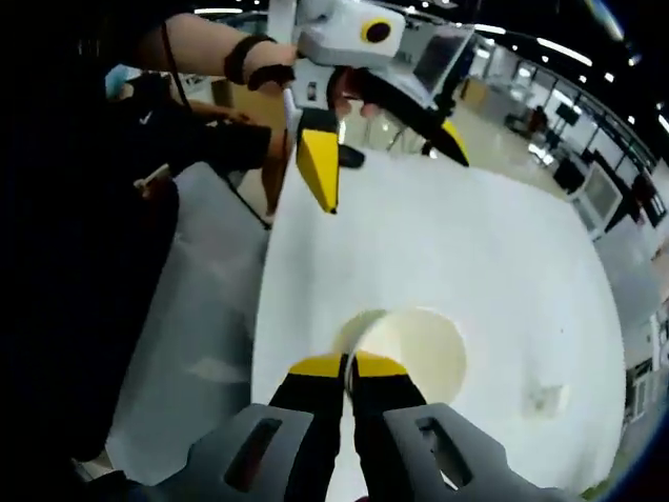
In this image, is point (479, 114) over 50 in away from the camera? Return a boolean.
true
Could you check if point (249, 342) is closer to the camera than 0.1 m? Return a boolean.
false
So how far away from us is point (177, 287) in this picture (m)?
Maybe 0.196 m.
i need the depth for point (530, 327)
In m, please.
Approximately 0.276 m.
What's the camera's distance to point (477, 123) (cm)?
Its depth is about 294.7 cm.
